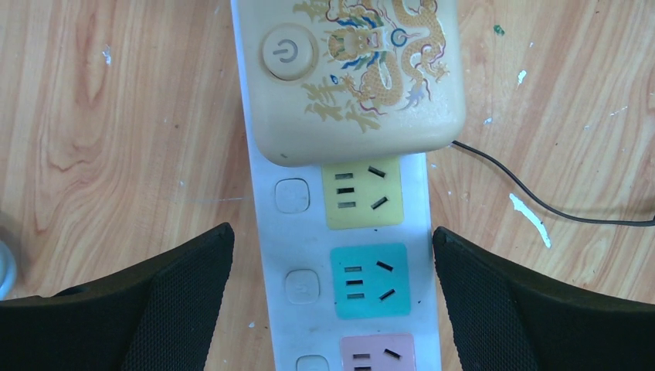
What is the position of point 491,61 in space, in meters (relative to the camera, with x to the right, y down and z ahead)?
(0.078, -0.063, 0.164)

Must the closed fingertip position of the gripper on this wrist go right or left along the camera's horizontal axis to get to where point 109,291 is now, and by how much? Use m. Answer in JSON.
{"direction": "left", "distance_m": 0.050}

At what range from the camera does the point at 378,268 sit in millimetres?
146

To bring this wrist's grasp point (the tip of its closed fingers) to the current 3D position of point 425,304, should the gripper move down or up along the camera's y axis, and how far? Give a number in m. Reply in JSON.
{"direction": "down", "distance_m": 0.033}

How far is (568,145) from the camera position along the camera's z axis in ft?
0.539

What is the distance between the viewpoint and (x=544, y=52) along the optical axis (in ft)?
0.529

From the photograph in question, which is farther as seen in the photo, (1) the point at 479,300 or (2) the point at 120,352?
(1) the point at 479,300

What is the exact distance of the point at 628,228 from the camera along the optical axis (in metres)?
0.165

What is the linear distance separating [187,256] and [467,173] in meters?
0.135

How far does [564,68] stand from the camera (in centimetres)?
16.1

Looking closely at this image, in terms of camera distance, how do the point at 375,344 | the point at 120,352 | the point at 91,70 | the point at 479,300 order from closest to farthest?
the point at 120,352 < the point at 479,300 < the point at 375,344 < the point at 91,70

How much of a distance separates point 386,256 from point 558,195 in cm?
9.7

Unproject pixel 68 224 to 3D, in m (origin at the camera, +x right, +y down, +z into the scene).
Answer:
(-0.156, 0.021, 0.194)

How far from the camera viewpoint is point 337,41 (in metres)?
0.083

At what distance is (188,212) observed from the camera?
18.6cm

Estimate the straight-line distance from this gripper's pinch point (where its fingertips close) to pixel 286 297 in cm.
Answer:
3.7

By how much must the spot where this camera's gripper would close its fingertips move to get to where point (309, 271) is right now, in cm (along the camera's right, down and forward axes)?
(-1.0, 1.8, 0.0)

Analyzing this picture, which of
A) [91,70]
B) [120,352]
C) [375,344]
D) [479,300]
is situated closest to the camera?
[120,352]

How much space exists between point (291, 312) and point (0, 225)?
18.9 cm

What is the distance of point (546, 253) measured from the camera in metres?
0.170

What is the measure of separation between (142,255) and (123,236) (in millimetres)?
16

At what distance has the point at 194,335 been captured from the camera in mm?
108

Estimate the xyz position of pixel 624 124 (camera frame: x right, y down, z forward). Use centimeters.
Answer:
(14.2, -3.1, 16.1)

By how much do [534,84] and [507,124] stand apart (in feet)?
0.075

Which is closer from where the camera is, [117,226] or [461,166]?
[461,166]

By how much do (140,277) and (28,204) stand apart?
170 mm

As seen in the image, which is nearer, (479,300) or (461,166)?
(479,300)
